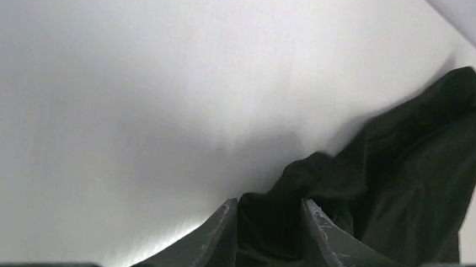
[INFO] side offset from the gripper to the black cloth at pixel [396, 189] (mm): right: 77
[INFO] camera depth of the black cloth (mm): 199
